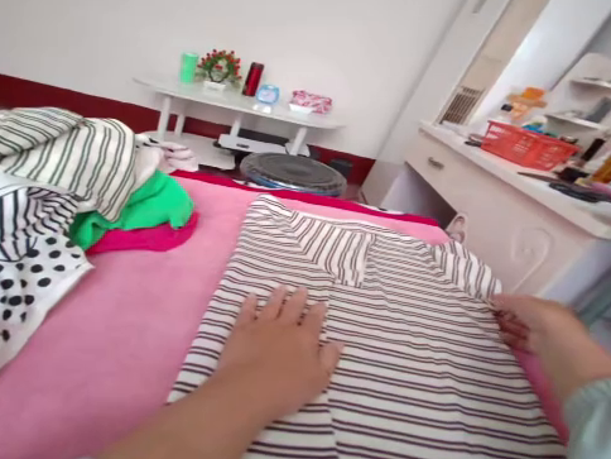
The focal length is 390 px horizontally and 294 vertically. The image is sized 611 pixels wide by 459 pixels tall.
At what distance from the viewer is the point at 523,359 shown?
17.61 inches

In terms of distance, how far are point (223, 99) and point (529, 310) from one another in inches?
71.78

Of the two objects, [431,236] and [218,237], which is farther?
[431,236]

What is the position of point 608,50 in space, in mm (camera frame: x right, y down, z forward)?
(999, -782, 1189)

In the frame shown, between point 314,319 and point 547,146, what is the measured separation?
2.858ft

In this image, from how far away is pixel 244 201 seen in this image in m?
0.62

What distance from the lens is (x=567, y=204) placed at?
2.221 feet

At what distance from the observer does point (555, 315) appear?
1.235 feet

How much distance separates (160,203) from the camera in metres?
0.49

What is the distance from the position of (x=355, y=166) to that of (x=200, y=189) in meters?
1.82

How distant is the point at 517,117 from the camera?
129.6 cm

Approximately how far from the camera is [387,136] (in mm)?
1973

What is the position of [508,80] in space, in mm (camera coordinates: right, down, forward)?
(742, -725, 1336)

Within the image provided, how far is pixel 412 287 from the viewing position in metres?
0.52

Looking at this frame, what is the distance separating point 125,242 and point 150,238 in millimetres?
28

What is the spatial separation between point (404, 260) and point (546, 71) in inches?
51.10

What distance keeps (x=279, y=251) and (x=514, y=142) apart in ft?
2.92

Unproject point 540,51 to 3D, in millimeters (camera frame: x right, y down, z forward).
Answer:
(830, -831, 1269)

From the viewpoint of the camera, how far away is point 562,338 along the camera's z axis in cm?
35.3
